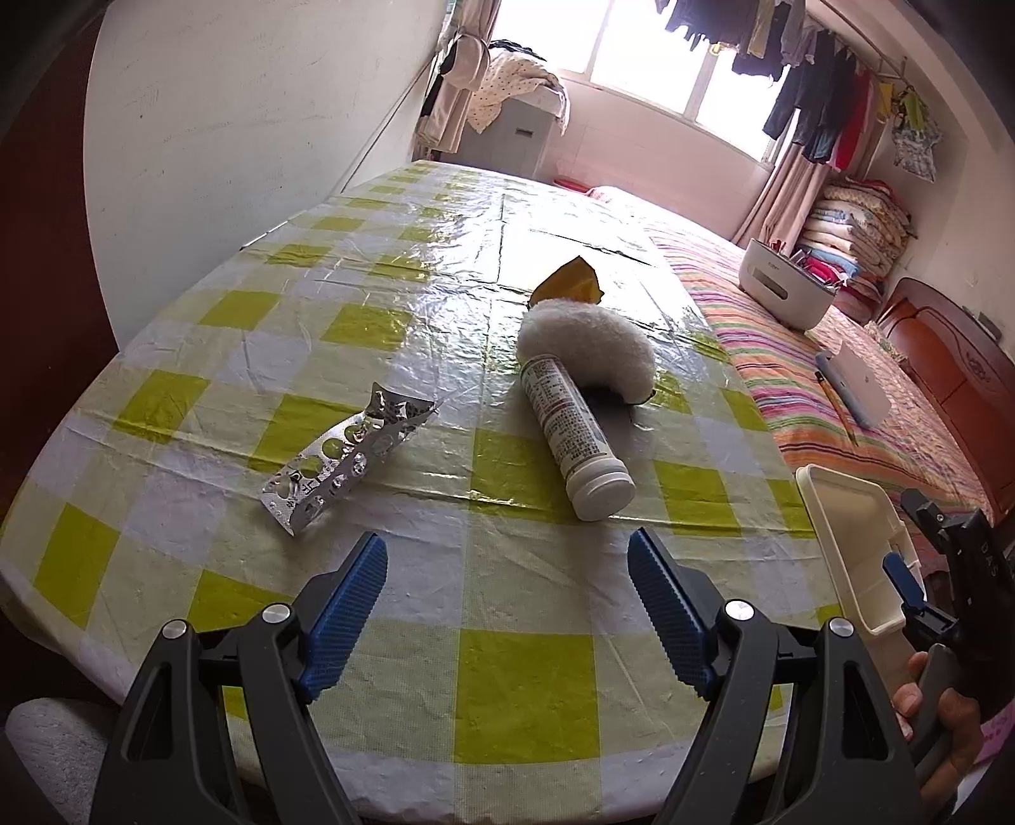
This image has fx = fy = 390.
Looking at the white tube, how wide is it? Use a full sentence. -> Side to side, the width of the white tube is about 0.027m.
